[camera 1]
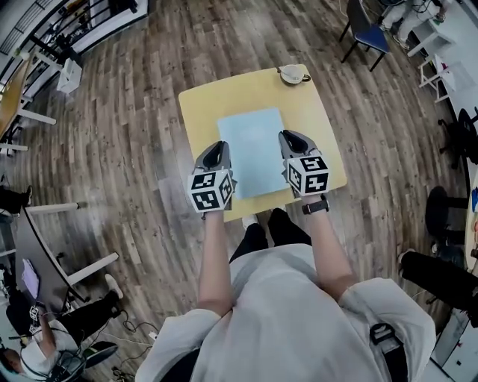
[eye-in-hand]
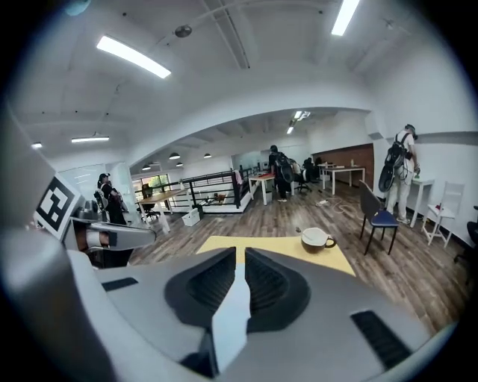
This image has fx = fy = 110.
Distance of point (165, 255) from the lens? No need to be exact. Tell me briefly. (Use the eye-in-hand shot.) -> About 5 feet.
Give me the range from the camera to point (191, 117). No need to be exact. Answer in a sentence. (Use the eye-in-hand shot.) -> That's 8 feet.
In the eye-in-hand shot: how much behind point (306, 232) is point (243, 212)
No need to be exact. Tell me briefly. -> 8 feet farther.
